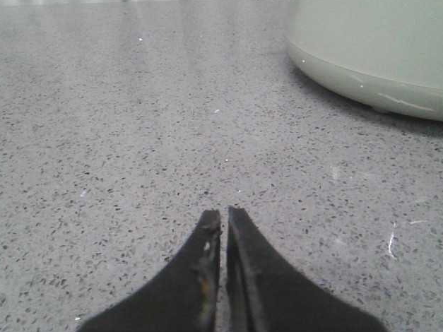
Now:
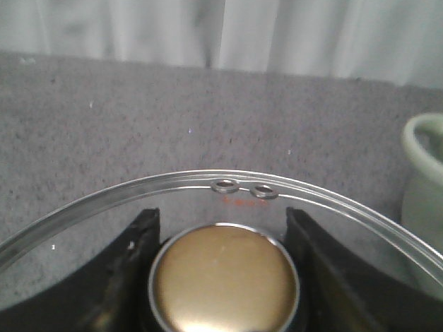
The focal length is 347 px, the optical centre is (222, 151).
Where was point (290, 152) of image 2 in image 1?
[202, 35]
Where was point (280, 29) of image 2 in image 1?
out of view
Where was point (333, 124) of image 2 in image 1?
[240, 19]
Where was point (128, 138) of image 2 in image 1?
[51, 41]
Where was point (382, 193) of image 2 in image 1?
[279, 45]
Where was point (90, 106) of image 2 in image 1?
[11, 29]
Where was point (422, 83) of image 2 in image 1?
out of view
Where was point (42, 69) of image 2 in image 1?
out of view
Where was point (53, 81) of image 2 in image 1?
out of view
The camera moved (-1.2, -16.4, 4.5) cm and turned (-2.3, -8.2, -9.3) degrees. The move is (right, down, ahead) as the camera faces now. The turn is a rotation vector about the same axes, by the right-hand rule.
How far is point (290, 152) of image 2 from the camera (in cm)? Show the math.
Match in image 1: (202, 35)
Lens distortion: small
Without the rotation = (202, 35) rotated by (2.3, 8.2, 9.3) degrees = (272, 21)
Disparity in y = 21 − 152 = -131 px
Pixels from centre = 21 − 151 = -130 px
Depth = (focal length × move down − pixels from centre × move ahead) ÷ disparity = (347 × (-16.4) − (-130) × 4.5) ÷ (-131) = (-5690.8 − (-585)) ÷ (-131) = -5105.8 ÷ (-131) = 39.0 cm
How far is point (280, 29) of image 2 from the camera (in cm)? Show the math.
Match in image 1: out of view, so can't triangulate
Depth by eye ≈ 51.2 cm
